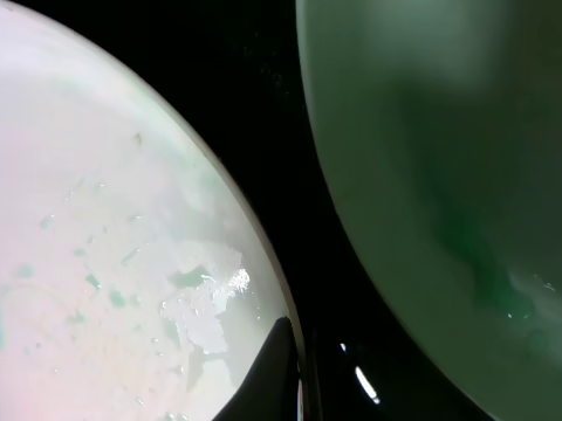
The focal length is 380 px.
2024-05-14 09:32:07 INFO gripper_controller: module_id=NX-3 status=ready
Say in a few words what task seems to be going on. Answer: Handling or washing dishes.
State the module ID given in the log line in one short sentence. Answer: The module ID is NX-3.
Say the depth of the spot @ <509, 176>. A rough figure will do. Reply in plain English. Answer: Somewhere near 8 centimetres.
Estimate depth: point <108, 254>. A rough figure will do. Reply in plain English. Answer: Somewhere near 11 centimetres.
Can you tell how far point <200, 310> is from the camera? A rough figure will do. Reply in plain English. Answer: Estimated at 10 centimetres.
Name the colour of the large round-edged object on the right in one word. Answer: Green
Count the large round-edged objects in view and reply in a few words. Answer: Two round-edged objects.
